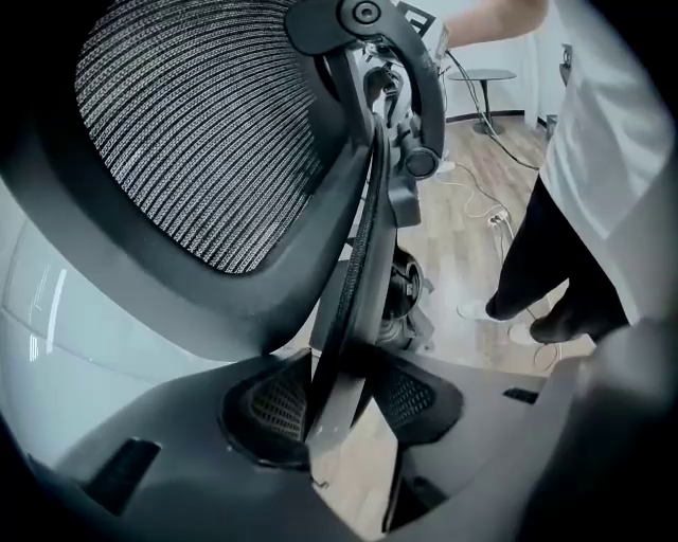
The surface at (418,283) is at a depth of 13.7 in.
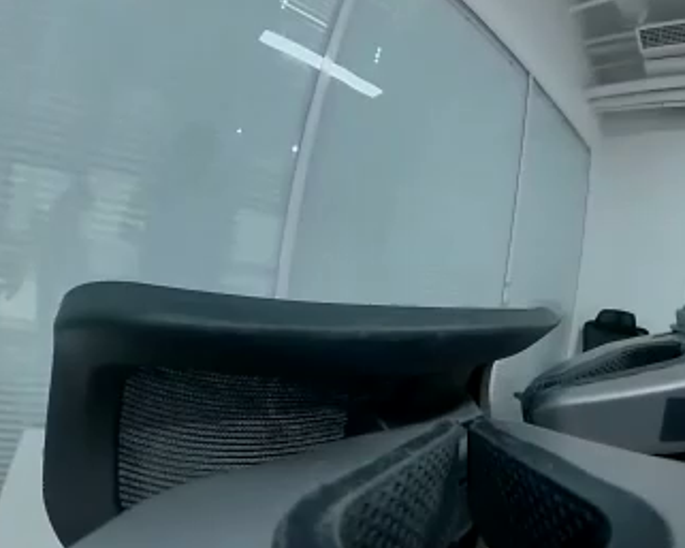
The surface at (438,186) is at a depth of 40.5 in.
